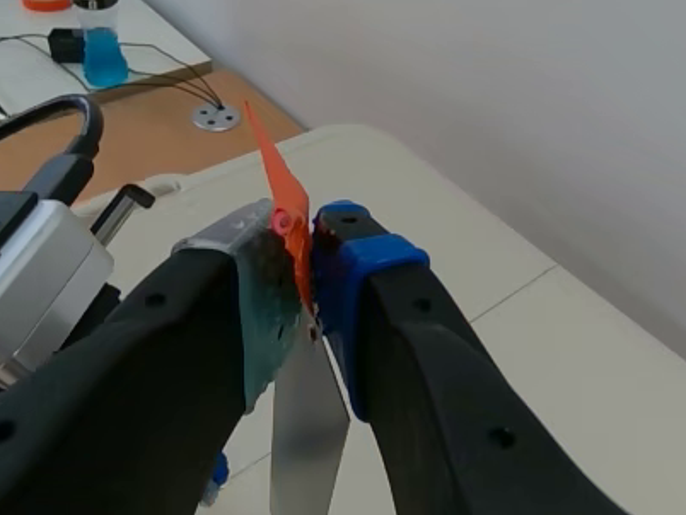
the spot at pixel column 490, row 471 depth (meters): 0.063
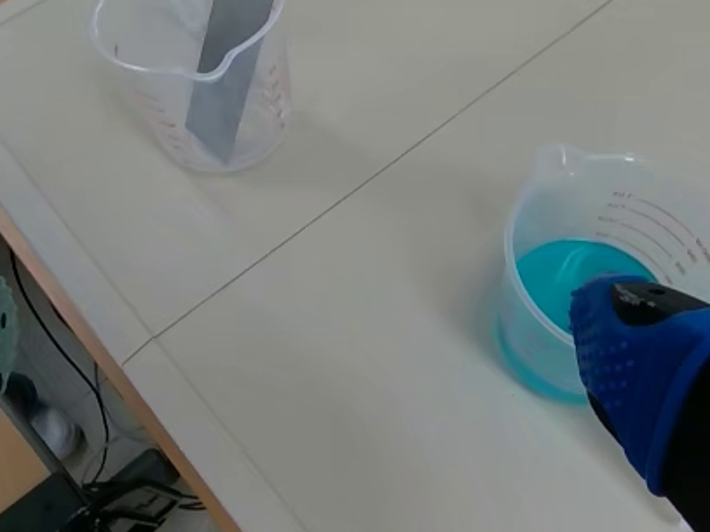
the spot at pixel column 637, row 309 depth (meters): 0.097
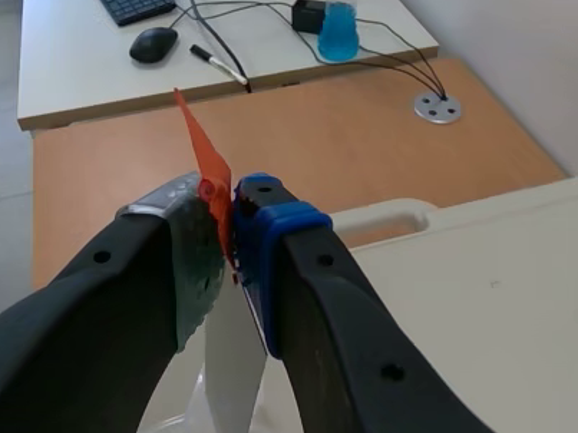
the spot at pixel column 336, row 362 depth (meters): 0.070
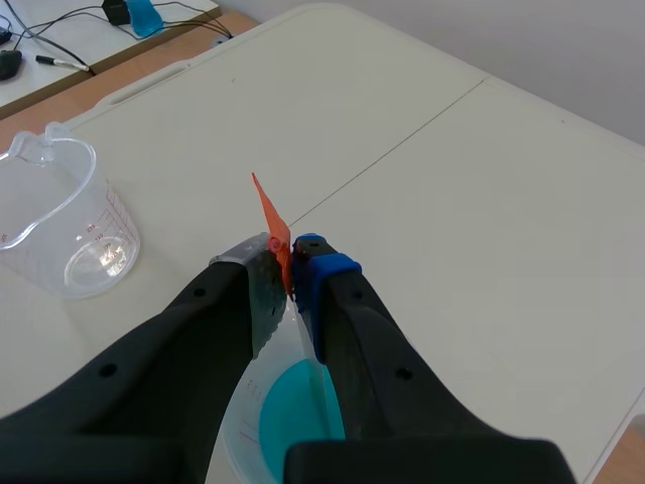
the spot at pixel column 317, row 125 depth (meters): 0.385
